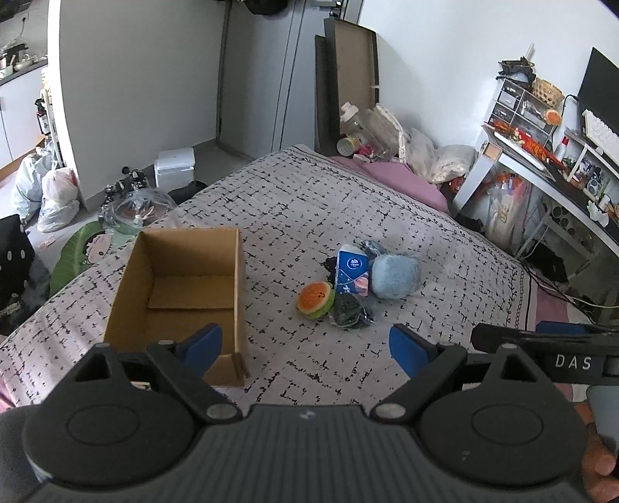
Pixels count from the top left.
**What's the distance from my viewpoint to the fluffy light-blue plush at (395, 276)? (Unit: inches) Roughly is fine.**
16 in

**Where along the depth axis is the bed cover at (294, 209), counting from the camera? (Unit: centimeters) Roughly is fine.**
58 cm

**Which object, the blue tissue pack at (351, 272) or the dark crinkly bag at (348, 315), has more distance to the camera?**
the blue tissue pack

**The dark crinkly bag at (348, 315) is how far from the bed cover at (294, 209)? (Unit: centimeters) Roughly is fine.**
28 cm

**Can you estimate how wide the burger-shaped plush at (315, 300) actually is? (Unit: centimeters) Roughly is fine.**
5 cm

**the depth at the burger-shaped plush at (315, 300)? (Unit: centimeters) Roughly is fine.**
40 cm

